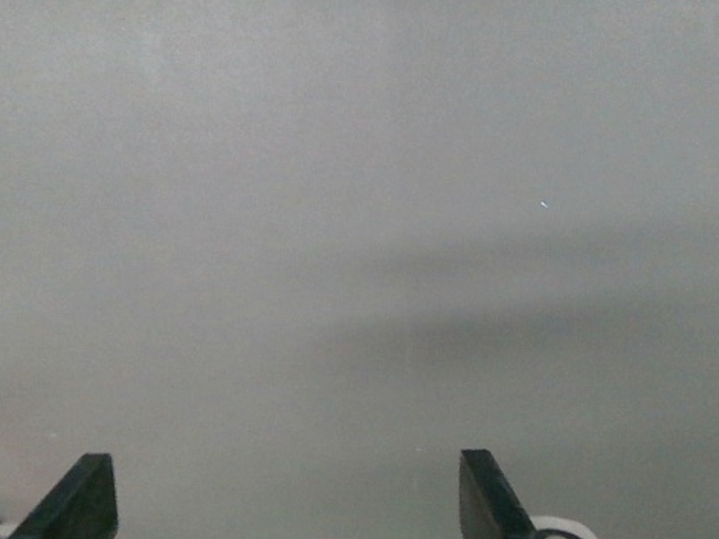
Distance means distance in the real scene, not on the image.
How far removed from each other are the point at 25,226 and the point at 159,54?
20.8 centimetres

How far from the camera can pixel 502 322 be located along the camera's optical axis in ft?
1.97

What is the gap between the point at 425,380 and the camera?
61.0 cm

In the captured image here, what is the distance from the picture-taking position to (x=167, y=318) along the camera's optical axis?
0.57 m

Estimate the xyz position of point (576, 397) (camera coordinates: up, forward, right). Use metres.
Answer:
(-0.133, 0.627, 0.225)

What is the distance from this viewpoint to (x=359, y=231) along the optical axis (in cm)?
56.6

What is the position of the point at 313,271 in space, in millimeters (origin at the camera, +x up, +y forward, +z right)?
(-1, 573, -45)

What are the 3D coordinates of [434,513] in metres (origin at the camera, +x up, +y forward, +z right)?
(-0.267, 0.651, 0.081)

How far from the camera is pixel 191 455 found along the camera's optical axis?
61.5 centimetres

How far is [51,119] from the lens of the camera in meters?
0.52

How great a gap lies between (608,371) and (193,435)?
0.43m

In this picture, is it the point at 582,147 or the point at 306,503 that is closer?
the point at 582,147

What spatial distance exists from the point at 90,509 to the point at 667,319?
1.988ft

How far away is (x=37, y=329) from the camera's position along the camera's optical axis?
56.9cm

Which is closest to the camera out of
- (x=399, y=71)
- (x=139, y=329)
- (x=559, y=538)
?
(x=559, y=538)

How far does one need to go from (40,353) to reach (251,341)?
213 millimetres

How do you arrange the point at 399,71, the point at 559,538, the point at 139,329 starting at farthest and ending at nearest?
the point at 139,329 > the point at 399,71 > the point at 559,538

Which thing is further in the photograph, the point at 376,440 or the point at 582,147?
the point at 376,440

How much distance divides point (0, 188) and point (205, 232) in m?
0.20

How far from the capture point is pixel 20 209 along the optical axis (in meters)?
0.54

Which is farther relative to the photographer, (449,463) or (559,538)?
(449,463)

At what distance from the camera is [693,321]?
61.4 centimetres

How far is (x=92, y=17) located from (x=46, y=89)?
7.6 cm
